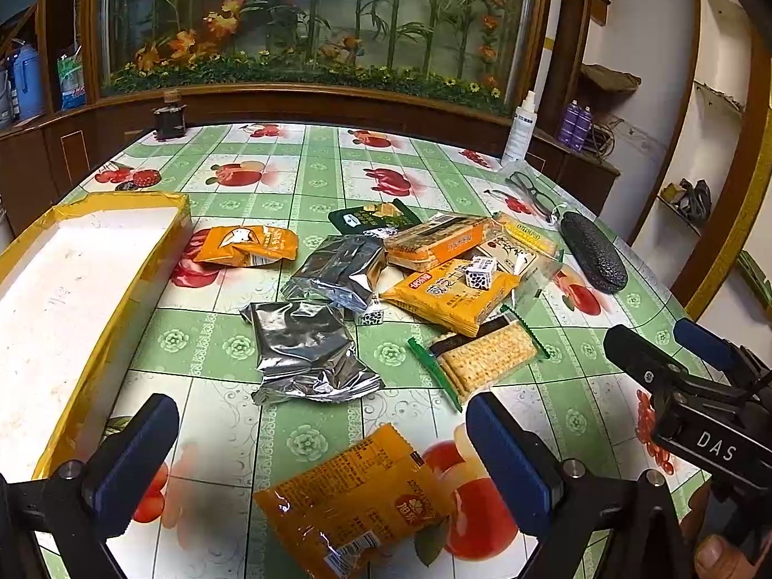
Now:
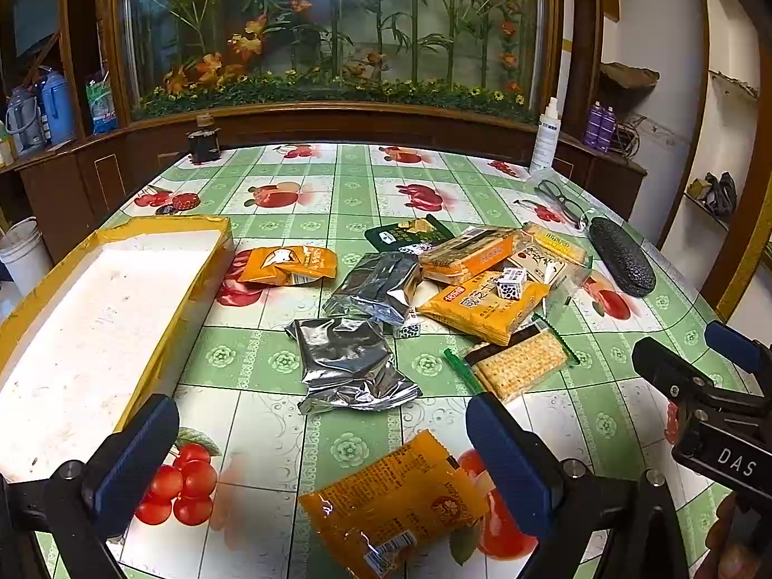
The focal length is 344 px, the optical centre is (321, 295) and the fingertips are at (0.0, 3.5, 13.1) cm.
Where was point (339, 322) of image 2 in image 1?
[298, 306]
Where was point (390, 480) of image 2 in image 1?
[351, 476]
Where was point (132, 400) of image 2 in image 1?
[78, 386]
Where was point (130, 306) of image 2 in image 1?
[83, 286]
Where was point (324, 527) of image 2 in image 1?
[282, 526]
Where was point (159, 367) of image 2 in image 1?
[107, 351]
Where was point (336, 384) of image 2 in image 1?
[293, 373]
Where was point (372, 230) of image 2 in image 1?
[336, 212]
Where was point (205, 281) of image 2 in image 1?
[159, 260]
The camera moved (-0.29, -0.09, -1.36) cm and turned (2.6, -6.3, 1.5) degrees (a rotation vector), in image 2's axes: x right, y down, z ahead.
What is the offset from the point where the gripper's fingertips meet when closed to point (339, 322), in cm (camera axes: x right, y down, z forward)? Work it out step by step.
Match in image 1: (298, 306)
Lens distortion: small
With the camera's turn undone = (298, 306) rotated by (-2.6, 6.3, -1.5) degrees = (336, 322)
Parallax in x = 336 - 339 = -3 px, too small to triangulate
Estimated depth ≈ 24.0 cm
Right of the camera = (x - centre x) * depth / focal length = (339 - 321) * 24.0 / 344 = 1.3 cm
Down from the camera = (y - centre y) * depth / focal length = (322 - 295) * 24.0 / 344 = 1.9 cm
From the fingertips = (right, down, depth) - fingertips = (1.3, 1.9, 24.0) - (0.0, 3.5, 13.1) = (1.3, -1.6, 10.9) cm
Is that point where the fingertips would close? no
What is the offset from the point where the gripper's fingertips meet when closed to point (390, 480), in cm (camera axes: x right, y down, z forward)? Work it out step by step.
Match in image 1: (351, 476)
Lens distortion: too large to triangulate
Estimated depth ≈ 16.6 cm
Right of the camera ≈ 3.8 cm
Down from the camera ≈ 10.1 cm
From the fingertips = (right, down, depth) - fingertips = (3.8, 10.1, 16.6) - (0.0, 3.5, 13.1) = (3.8, 6.6, 3.5) cm
Is that point where the fingertips would close? no
